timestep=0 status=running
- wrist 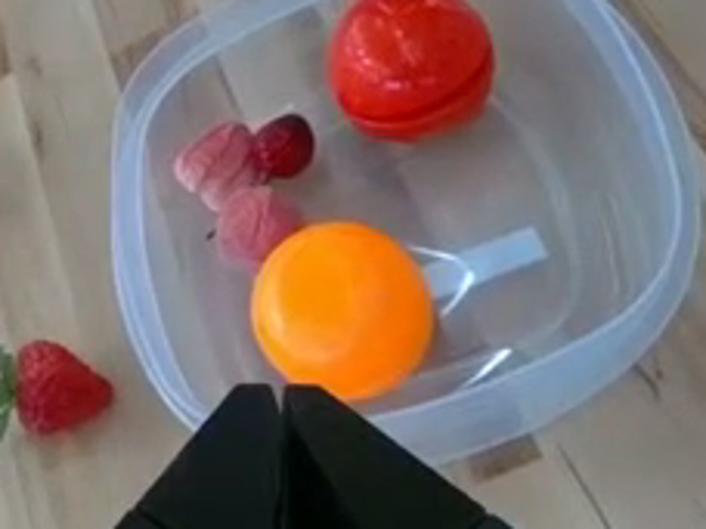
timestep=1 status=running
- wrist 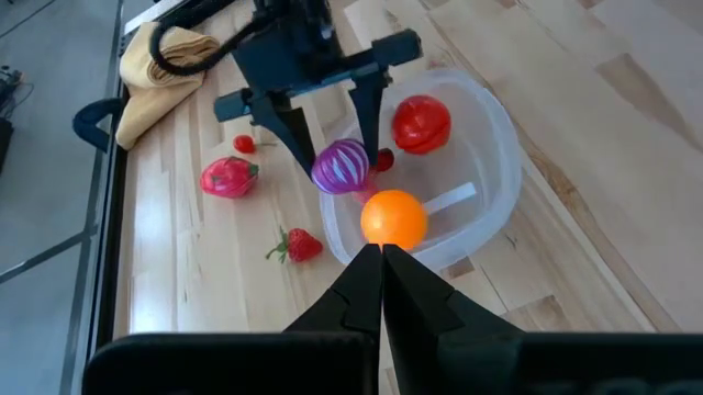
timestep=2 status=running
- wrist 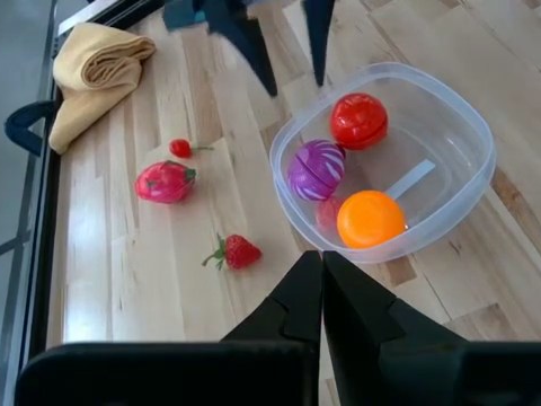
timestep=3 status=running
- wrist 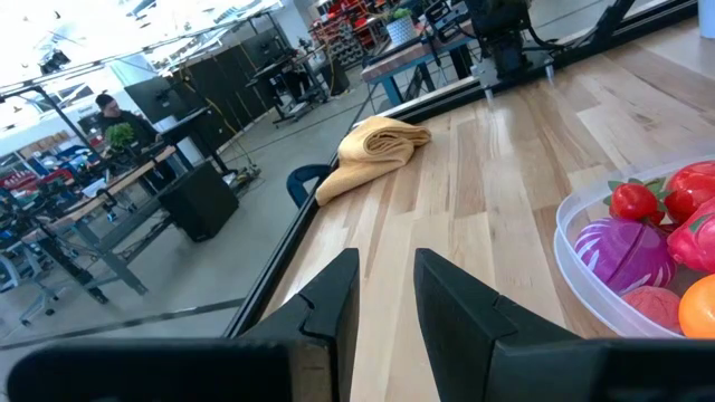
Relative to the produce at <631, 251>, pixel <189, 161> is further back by 346.3 cm.
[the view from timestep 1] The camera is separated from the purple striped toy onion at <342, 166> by 27.9 cm.
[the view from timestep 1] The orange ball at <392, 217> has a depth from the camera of 27.6 cm.
